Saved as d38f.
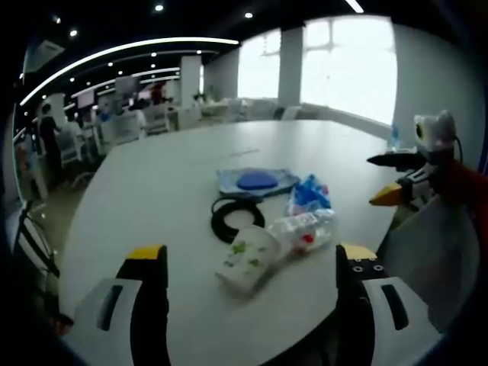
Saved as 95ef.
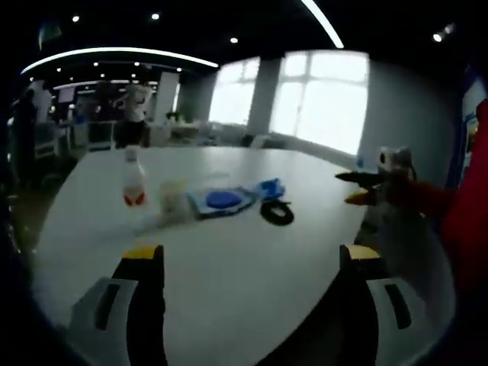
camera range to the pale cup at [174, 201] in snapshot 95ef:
321 mm.
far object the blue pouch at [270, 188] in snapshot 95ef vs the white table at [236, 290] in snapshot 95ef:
The blue pouch.
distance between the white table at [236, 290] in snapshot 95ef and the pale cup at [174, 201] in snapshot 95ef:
221 mm.
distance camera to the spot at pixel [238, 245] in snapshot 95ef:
315 mm.
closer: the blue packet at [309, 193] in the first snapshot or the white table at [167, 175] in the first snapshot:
The blue packet.
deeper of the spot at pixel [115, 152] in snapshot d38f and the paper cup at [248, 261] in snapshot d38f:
The spot at pixel [115, 152] in snapshot d38f.
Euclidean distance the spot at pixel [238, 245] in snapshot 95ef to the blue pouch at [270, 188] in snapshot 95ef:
322 mm.
